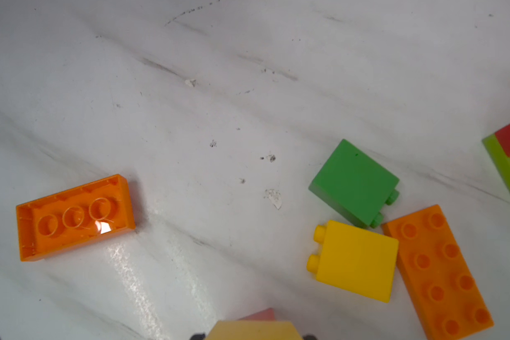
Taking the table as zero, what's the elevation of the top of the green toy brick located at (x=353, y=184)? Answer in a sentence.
Measured up from the table, the highest point of the green toy brick located at (x=353, y=184) is at 0.016 metres.

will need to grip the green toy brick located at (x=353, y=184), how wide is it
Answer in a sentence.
In reality, the green toy brick located at (x=353, y=184) is 0.038 metres wide.

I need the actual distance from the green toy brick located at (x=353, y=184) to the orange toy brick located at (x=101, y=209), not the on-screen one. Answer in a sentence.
The distance of the green toy brick located at (x=353, y=184) from the orange toy brick located at (x=101, y=209) is about 0.148 metres.

